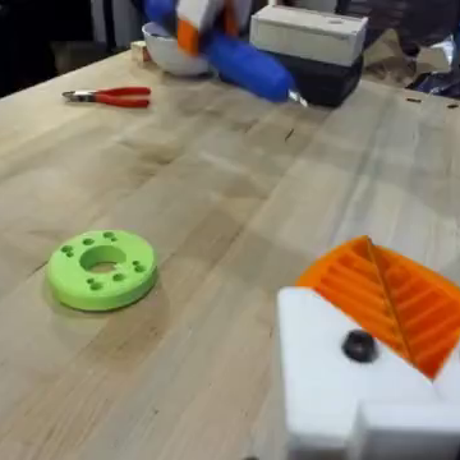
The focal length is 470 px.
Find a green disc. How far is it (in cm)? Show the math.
Pixel: (101, 270)
Endpoints: (47, 277), (155, 263)
Size in the image = √((155 − 47)² + (277 − 263)²) = 109 px
Actual size ≈ 8.5 cm
Distance = focal length × actual size ÷ size in the image = 470 × 8.5 ÷ 109 = 36.7 cm
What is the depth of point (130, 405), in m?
0.309
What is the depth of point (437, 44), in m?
1.103
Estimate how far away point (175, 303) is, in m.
0.389
